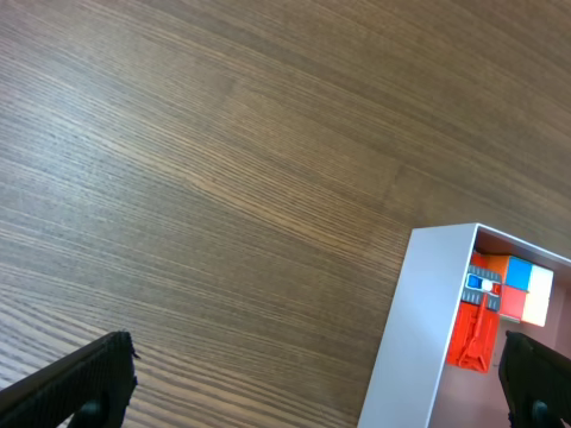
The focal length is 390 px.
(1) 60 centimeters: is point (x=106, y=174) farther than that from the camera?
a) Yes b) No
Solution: b
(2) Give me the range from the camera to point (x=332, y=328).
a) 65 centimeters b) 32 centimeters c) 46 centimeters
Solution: b
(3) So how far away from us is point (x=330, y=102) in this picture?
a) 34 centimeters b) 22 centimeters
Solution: a
